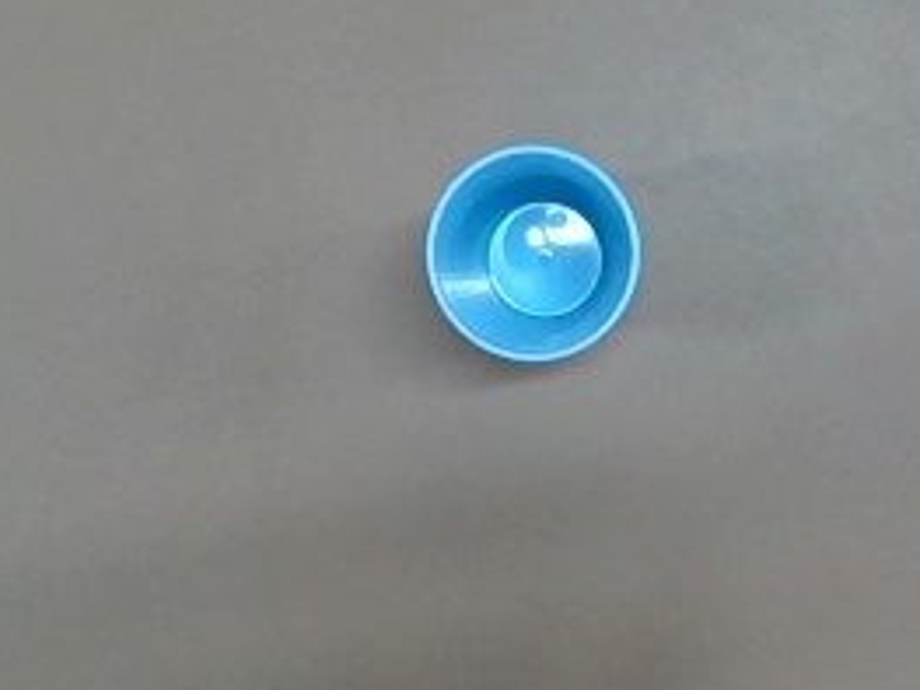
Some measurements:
To fit around the blue cup located at (533, 232), the fingers should spread 8.8 cm.
